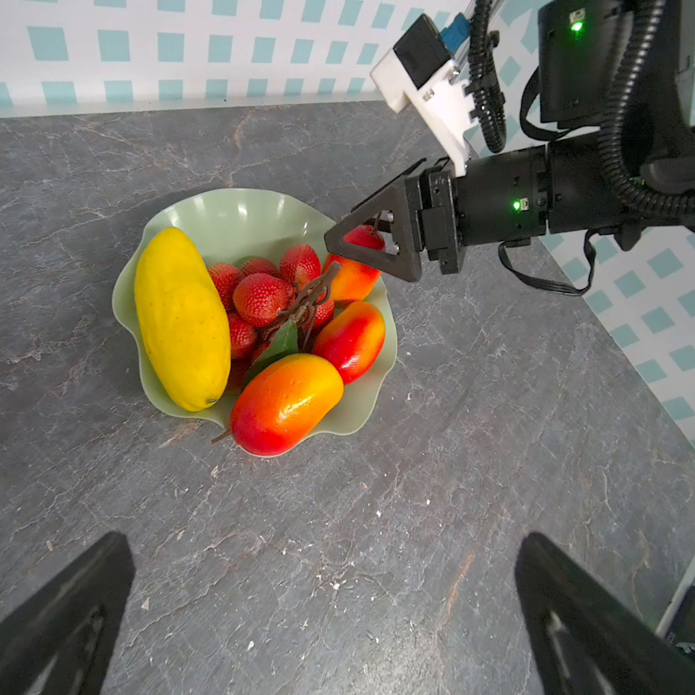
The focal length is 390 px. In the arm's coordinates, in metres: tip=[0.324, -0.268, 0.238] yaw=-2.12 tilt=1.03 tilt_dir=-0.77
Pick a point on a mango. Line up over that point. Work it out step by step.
Mango: at (293, 392)
Going straight down, the gripper lands at: (209, 570)
Offset right in the picture ≈ 0.028 m
Offset up in the picture ≈ 0.094 m
Picture right, in the arm's axes = (cos(yaw), sin(yaw)) = (cos(-2.12), sin(-2.12)) = (-0.522, -0.853)
Picture up, in the arm's axes = (-sin(yaw), cos(yaw)) = (0.853, -0.522)
Move = offset right × picture right + offset up × picture up = 0.028 × (-0.522, -0.853) + 0.094 × (0.853, -0.522) = (0.066, -0.073) m
Goal = tip + move = (0.324, -0.268) + (0.066, -0.073) = (0.390, -0.341) m
Length of the move = √(0.066² + (-0.073)²) = 0.098 m
Lined up already (within 0.02 m)? 0.098 ≥ 0.02, so no
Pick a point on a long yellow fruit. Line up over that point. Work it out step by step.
Long yellow fruit: at (182, 314)
Going straight down, the gripper lands at: (209, 570)
Offset right in the picture ≈ -0.047 m
Offset up in the picture ≈ 0.132 m
Picture right, in the arm's axes = (cos(yaw), sin(yaw)) = (cos(-2.12), sin(-2.12)) = (-0.522, -0.853)
Picture up, in the arm's axes = (-sin(yaw), cos(yaw)) = (0.853, -0.522)
Move = offset right × picture right + offset up × picture up = -0.047 × (-0.522, -0.853) + 0.132 × (0.853, -0.522) = (0.137, -0.029) m
Goal = tip + move = (0.324, -0.268) + (0.137, -0.029) = (0.461, -0.297) m
Length of the move = √(0.137² + (-0.029)²) = 0.140 m
Lined up already (within 0.02 m)? 0.140 ≥ 0.02, so no
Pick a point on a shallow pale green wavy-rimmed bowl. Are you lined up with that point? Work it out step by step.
Shallow pale green wavy-rimmed bowl: at (236, 223)
Going straight down, the gripper lands at: (209, 570)
Offset right in the picture ≈ -0.017 m, after correcting for the viewing angle (in raw pixels, the point is right of the landing spot)
Offset up in the picture ≈ 0.264 m
Picture right, in the arm's axes = (cos(yaw), sin(yaw)) = (cos(-2.12), sin(-2.12)) = (-0.522, -0.853)
Picture up, in the arm's axes = (-sin(yaw), cos(yaw)) = (0.853, -0.522)
Move = offset right × picture right + offset up × picture up = -0.017 × (-0.522, -0.853) + 0.264 × (0.853, -0.522) = (0.234, -0.123) m
Goal = tip + move = (0.324, -0.268) + (0.234, -0.123) = (0.558, -0.391) m
Length of the move = √(0.234² + (-0.123)²) = 0.264 m
Lined up (within 0.02 m)? 0.264 ≥ 0.02, so no
